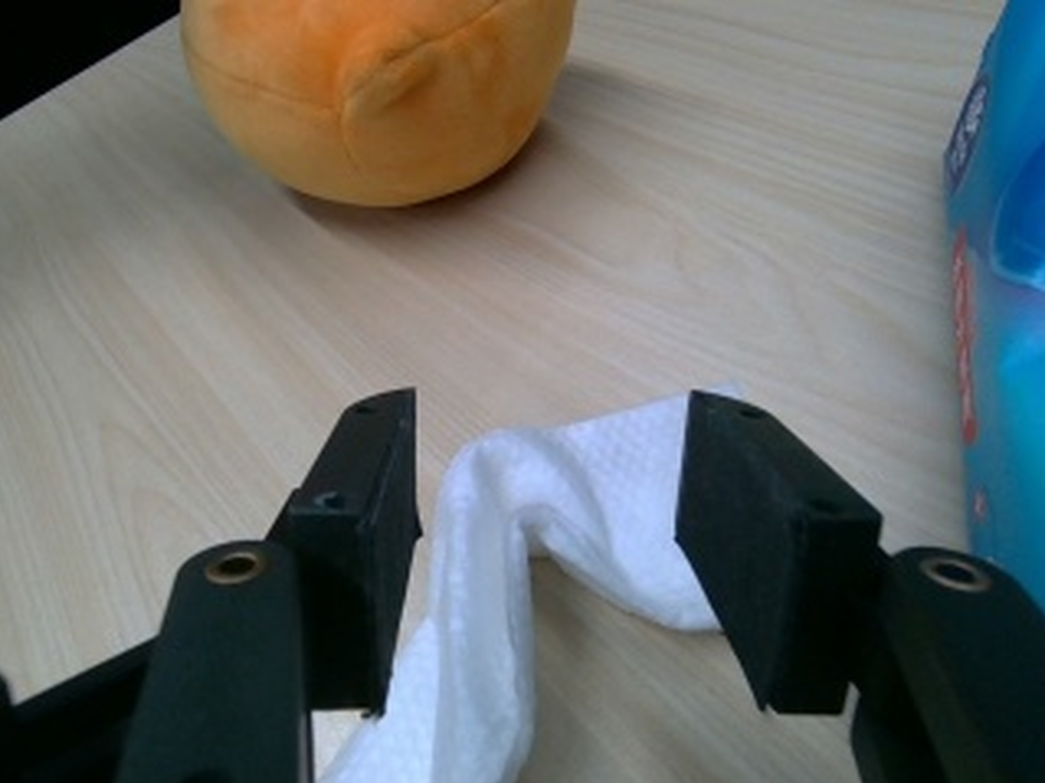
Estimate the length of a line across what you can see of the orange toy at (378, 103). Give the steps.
True span ≈ 11.8 cm
Opposite edges: (204, 103), (545, 103)
Apparent span = 545 - 204 = 341 px
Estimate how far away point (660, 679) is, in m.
0.151
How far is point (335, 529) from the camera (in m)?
0.071
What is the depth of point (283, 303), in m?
0.270
